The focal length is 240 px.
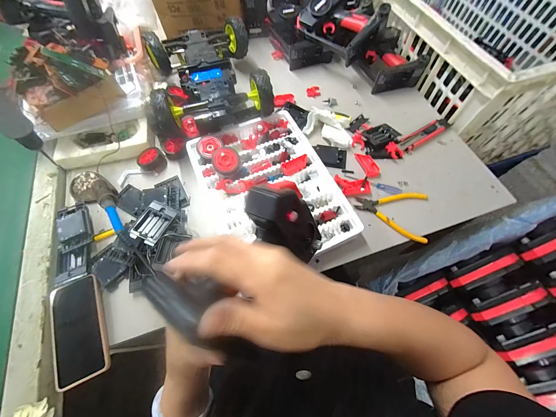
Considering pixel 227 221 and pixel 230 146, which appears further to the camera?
pixel 230 146

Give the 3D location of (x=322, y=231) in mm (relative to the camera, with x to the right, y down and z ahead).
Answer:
(84, 44, 458)

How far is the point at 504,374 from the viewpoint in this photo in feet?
0.779

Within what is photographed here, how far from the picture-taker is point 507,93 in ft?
1.672

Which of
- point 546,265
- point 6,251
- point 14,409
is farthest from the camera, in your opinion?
point 546,265

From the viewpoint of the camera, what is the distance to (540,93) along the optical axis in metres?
0.566

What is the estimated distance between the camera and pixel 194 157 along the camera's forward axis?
530 mm

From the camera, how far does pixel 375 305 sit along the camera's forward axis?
225 millimetres

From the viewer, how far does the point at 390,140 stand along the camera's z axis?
557 millimetres

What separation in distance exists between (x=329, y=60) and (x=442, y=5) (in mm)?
873

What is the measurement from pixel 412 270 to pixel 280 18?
2.590 feet

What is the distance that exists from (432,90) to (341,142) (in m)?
0.309

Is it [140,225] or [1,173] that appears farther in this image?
[1,173]

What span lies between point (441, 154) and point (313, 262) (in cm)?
40.6

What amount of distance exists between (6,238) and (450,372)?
2.423 feet

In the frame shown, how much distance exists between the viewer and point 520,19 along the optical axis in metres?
0.889

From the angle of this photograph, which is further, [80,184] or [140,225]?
[80,184]

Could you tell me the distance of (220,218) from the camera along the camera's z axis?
48.9 cm

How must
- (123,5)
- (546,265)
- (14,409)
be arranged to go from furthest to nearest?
(123,5) → (546,265) → (14,409)

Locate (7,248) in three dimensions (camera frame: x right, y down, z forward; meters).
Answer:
(-0.513, 0.077, 0.458)

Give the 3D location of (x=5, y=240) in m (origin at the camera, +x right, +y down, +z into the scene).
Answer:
(-0.525, 0.062, 0.464)

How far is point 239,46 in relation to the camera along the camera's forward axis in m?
0.645

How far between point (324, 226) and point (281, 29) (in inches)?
25.07
